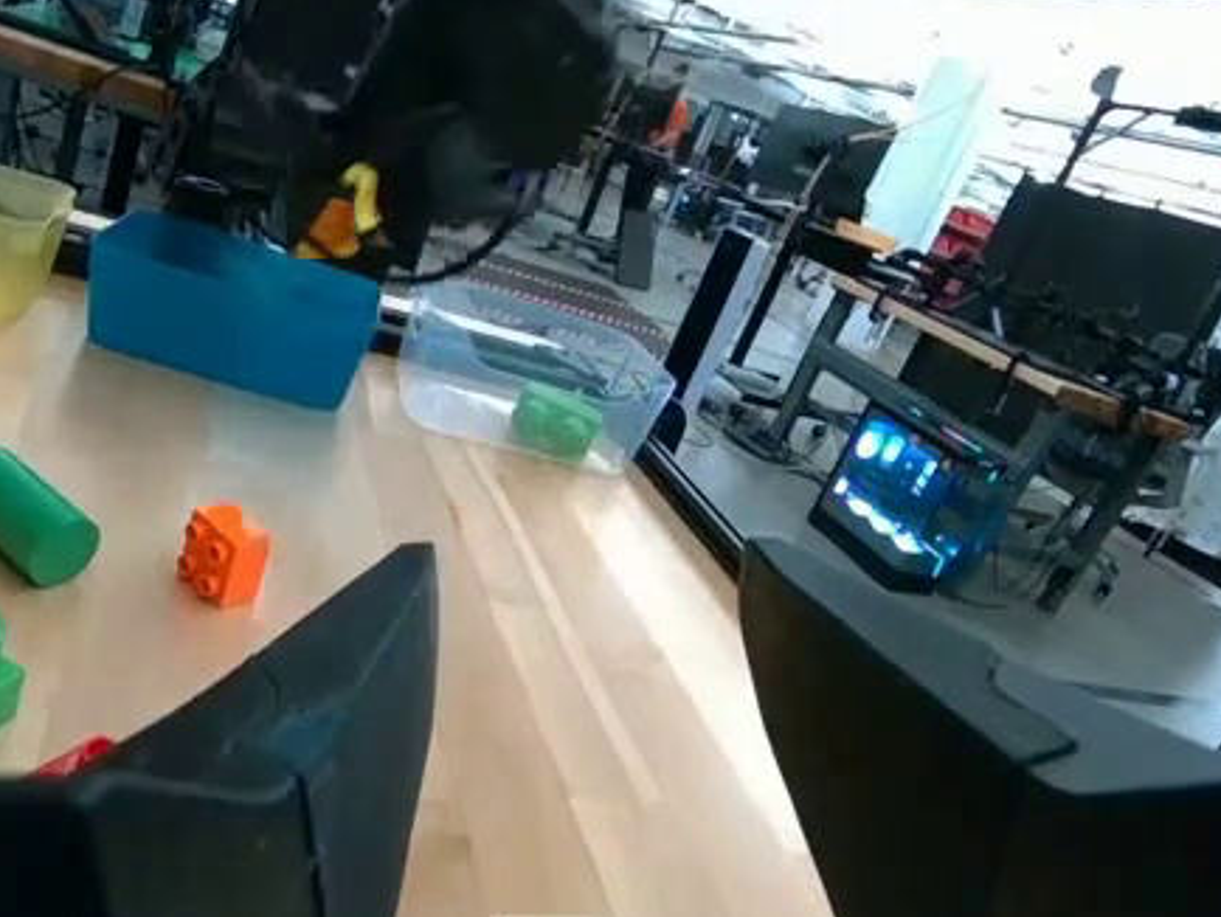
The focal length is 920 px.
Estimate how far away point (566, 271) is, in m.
4.857
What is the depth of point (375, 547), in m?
0.471
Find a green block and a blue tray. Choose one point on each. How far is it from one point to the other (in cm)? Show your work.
Green block: at (558, 423), depth ≈ 66.6 cm
Blue tray: at (246, 316), depth ≈ 58.2 cm
Offset across the image ≈ 21.6 cm
Depth offset = 66.6 - 58.2 = 8.4 cm
Straight-line distance = √(offset across the image² + depth offset²) = √(21.6² + 8.4²) = 23.2 cm
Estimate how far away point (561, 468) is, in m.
0.673
